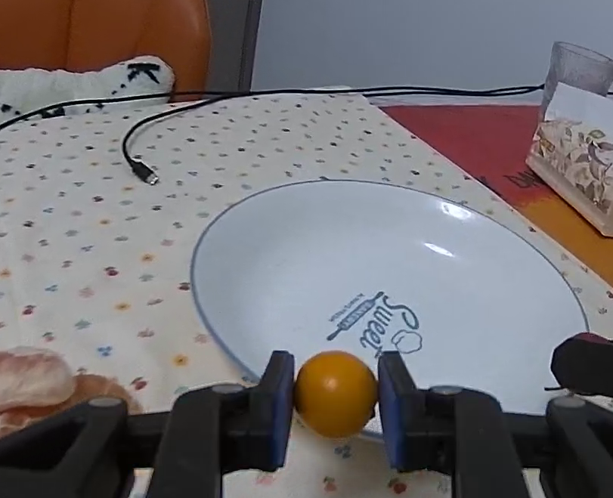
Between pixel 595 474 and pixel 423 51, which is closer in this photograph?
pixel 595 474

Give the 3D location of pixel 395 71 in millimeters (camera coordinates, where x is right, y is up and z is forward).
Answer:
(208, 420, 1279)

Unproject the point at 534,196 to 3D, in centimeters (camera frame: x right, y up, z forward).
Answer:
(21.2, 4.8, 49.4)

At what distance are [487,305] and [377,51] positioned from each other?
1130 mm

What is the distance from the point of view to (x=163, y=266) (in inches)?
12.92

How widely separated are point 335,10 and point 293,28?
9.10 inches

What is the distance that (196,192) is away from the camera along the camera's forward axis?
0.406 m

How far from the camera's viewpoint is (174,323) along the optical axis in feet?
0.943

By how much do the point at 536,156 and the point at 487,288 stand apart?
0.267m

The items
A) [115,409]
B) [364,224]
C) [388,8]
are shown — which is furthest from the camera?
[388,8]

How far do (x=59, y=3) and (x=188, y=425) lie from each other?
88.1cm

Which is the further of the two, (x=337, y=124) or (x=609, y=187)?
(x=337, y=124)

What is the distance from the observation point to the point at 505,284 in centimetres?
32.5

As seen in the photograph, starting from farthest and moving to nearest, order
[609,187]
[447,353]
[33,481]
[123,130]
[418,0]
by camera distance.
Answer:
[418,0] > [123,130] > [609,187] > [447,353] > [33,481]

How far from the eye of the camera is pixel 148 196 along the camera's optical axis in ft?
1.287

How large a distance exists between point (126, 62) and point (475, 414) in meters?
0.787

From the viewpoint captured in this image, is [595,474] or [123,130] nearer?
[595,474]

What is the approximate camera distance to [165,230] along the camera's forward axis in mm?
358

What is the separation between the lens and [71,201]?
0.373m

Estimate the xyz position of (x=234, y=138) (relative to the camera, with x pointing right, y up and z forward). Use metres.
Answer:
(-0.065, 0.098, 0.495)

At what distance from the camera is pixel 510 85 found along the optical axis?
100.5cm

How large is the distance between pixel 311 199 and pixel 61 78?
1.855 ft

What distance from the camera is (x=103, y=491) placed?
0.079 meters
